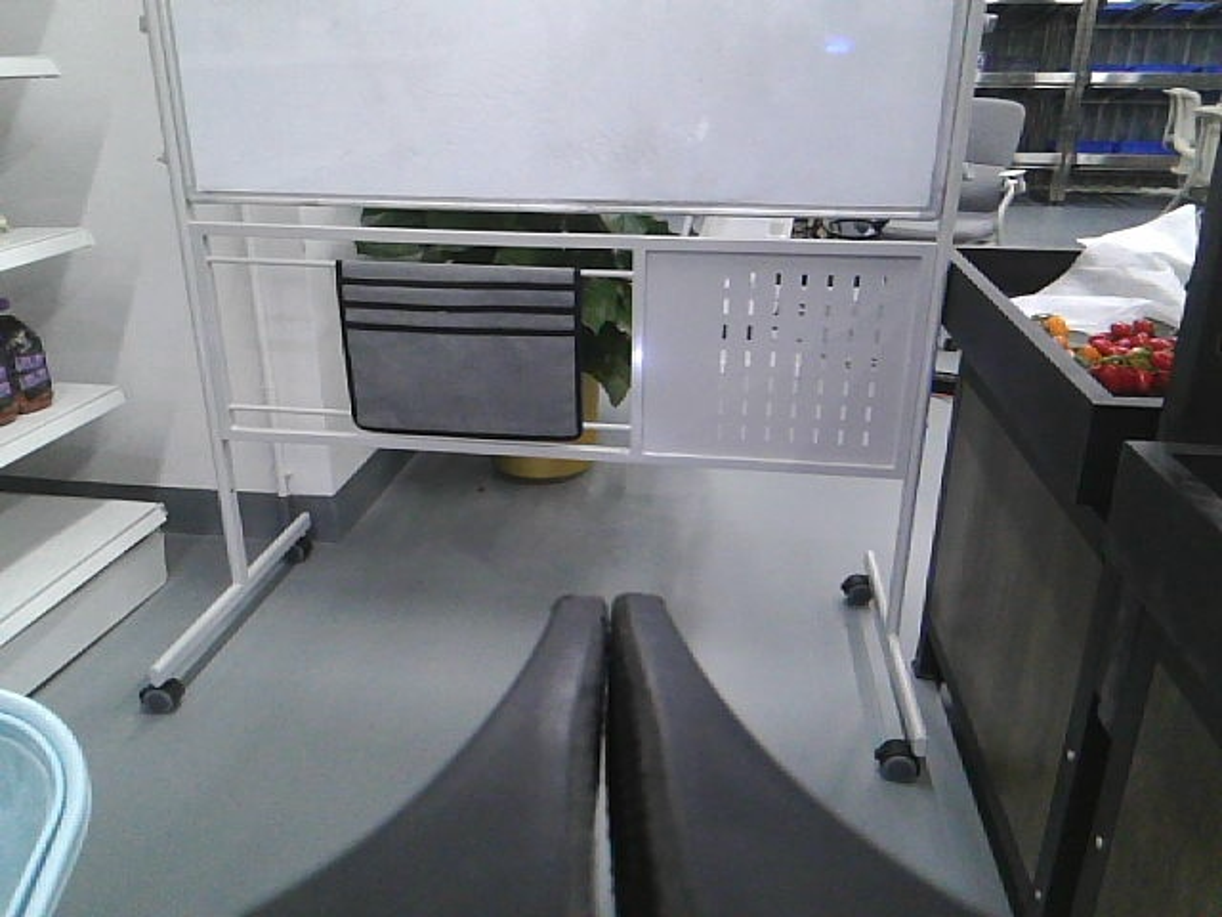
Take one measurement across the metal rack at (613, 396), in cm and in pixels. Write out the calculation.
Real size ≈ 120.1 cm
Edge pixels: (200, 359), (922, 424)
Apparent size = √((922 − 200)² + (424 − 359)²) = 725 px
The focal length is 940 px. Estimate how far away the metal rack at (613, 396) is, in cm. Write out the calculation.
Depth = focal length × real size / apparent size = 940 × 120.1 / 725 = 155.7 cm
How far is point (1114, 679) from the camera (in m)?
0.865
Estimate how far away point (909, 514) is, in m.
1.540
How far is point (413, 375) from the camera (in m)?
1.580
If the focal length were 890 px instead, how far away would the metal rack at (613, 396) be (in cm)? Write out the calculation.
Depth = focal length × real size / apparent size = 890 × 120.1 / 725 = 147.4 cm
